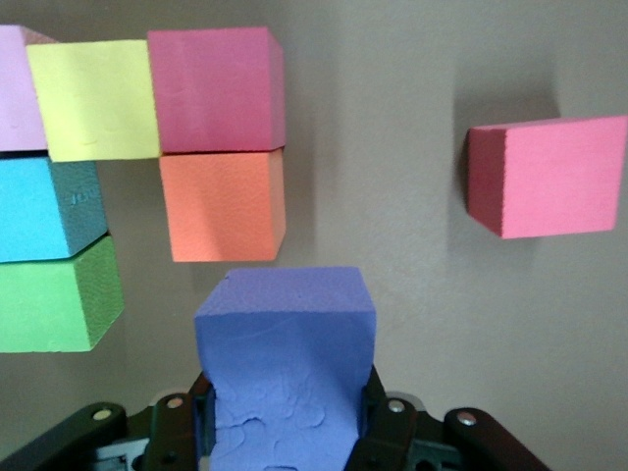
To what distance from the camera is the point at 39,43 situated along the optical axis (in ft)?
0.661

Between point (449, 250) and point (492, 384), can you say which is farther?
point (492, 384)

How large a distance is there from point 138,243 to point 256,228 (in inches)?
4.81

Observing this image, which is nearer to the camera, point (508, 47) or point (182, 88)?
point (182, 88)

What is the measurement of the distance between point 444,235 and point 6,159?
27.2cm

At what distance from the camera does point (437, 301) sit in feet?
0.928

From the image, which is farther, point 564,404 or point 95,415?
point 564,404

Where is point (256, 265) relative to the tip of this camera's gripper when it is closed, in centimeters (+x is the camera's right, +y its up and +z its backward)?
(-3.4, 4.3, -11.6)

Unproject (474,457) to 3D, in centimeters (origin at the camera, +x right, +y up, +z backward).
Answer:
(4.0, -5.5, -9.6)

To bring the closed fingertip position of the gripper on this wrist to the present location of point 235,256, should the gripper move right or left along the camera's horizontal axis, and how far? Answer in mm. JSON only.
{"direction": "left", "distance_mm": 36}

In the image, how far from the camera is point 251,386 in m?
0.124

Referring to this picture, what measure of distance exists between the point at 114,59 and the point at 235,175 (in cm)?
8.3

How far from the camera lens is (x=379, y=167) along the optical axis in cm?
25.6

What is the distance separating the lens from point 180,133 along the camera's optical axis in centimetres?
19.9

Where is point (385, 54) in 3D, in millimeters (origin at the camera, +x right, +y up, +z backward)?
(42, 116, -236)

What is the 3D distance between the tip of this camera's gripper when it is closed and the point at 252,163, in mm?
111

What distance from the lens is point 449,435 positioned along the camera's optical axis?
0.107 m

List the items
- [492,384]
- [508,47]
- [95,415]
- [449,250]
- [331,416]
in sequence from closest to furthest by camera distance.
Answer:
[95,415]
[331,416]
[508,47]
[449,250]
[492,384]

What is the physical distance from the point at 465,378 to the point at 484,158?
17.7cm

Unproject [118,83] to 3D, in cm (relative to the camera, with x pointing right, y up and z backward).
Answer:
(-10.2, 8.0, -19.4)

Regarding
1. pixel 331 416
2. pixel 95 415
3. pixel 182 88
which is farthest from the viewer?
pixel 182 88

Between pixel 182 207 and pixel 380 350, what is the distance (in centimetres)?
18.4

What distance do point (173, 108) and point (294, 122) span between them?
82 mm

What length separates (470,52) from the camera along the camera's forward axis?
23.4 cm

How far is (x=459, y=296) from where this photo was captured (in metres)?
0.281

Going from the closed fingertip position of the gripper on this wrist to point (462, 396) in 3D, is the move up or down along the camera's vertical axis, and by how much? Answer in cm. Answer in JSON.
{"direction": "down", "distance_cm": 6.5}

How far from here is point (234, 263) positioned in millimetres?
283
